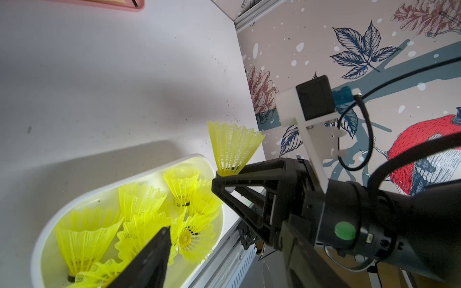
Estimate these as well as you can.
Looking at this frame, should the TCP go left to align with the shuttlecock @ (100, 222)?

Yes

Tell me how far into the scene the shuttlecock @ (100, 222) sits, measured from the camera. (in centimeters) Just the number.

20.9

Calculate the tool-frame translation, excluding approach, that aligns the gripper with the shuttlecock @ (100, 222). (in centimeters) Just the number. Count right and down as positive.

-16.6, 9.4

